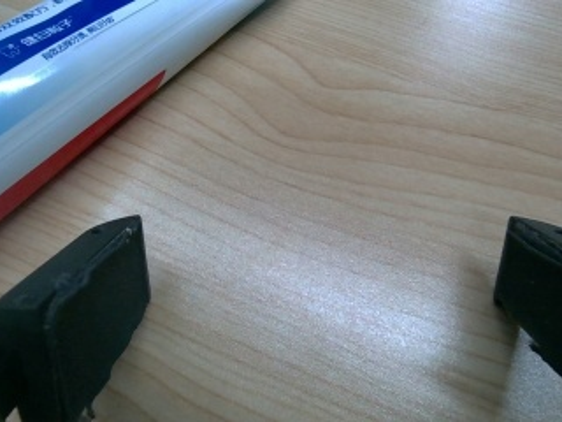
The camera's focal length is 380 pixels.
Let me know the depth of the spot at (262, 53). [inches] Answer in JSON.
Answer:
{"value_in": 5.5}
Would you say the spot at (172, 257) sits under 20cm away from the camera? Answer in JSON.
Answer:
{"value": true}
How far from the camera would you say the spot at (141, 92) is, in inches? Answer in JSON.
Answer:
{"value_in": 4.7}
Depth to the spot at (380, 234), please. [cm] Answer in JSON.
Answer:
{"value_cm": 10.7}
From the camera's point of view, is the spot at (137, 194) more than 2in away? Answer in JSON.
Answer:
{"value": true}
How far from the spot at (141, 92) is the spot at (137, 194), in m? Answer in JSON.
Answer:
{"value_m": 0.033}
